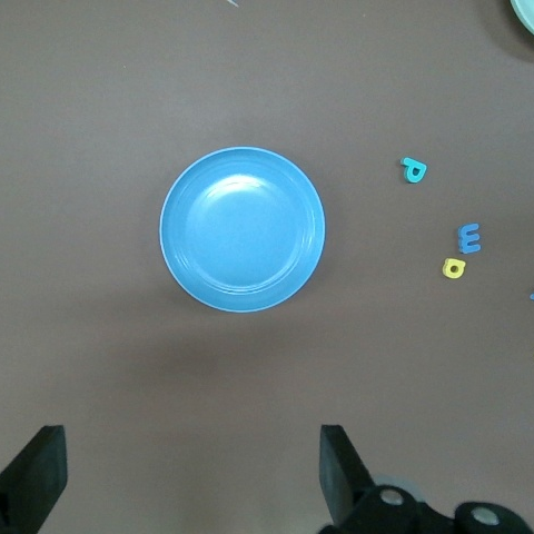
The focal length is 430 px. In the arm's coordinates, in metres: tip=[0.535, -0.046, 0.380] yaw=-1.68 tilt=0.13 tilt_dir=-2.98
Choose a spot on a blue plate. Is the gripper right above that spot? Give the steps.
Blue plate: pixel (241, 229)
Where the gripper would land: (202, 259)
Error right in the picture ≈ 0.049 m
Error up in the picture ≈ 0.036 m
Picture right, in the arm's axes = (cos(yaw), sin(yaw)) = (cos(-1.68), sin(-1.68)) = (-0.109, -0.994)
Picture up, in the arm's axes = (-sin(yaw), cos(yaw)) = (0.994, -0.109)
Move = error right × picture right + error up × picture up = 0.049 × (-0.109, -0.994) + 0.036 × (0.994, -0.109) = (0.030, -0.053) m
Target = tip + move = (0.535, -0.046) + (0.030, -0.053) = (0.565, -0.099) m
Distance to move = √(0.030² + (-0.053)²) = 0.061 m
Lined up (within 0.02 m)? 0.061 ≥ 0.02, so no
